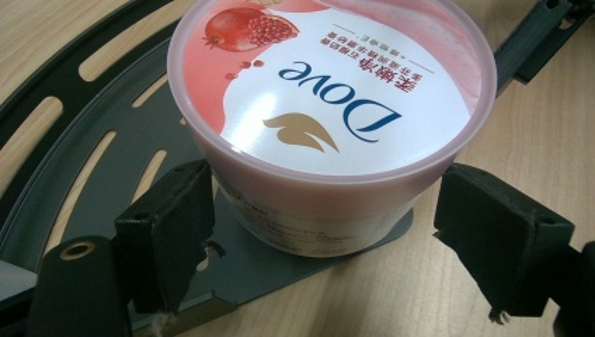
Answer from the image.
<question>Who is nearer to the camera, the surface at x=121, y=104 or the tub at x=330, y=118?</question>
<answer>The tub at x=330, y=118.</answer>
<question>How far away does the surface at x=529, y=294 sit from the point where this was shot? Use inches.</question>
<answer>2.6 inches.</answer>
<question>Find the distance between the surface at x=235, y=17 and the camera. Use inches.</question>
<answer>3.4 inches.</answer>
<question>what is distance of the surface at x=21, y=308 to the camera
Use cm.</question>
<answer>5.8 centimeters.</answer>
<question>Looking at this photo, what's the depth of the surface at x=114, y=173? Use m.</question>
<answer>0.179 meters.</answer>
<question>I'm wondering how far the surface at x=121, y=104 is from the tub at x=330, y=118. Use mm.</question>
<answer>189 millimeters.</answer>
